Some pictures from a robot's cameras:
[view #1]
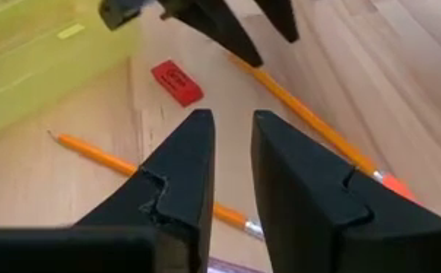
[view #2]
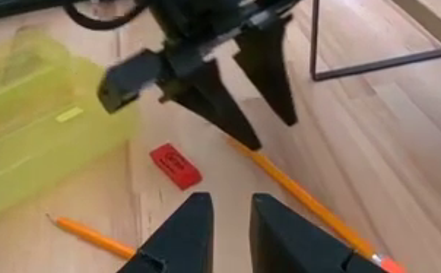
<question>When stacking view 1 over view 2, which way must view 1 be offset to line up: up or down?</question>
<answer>down</answer>
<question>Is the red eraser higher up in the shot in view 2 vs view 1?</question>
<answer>no</answer>
